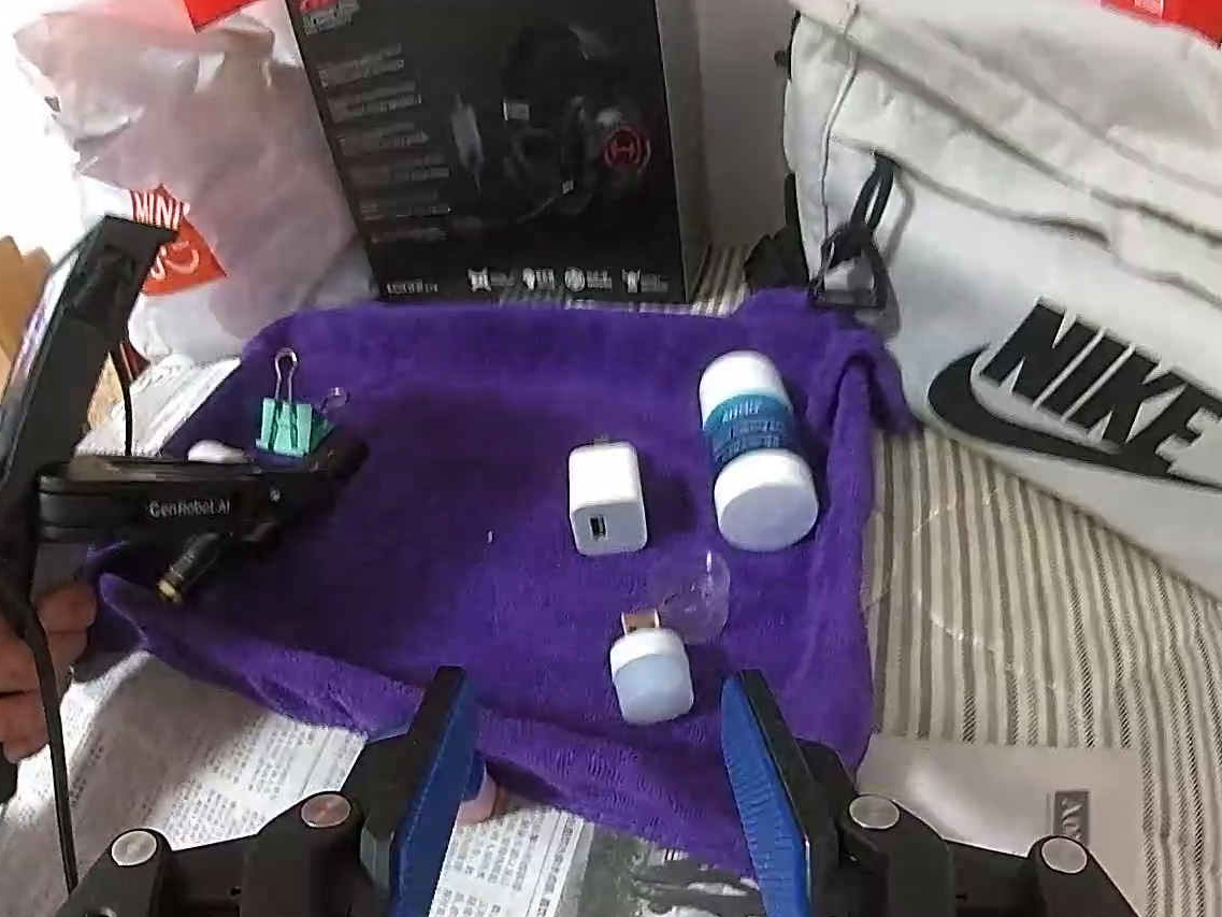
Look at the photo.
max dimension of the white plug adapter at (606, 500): 0.041 m
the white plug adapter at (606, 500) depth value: 0.230 m
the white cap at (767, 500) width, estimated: 0.035 m
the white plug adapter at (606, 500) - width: 0.026 m
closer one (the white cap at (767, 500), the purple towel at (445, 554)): the white cap
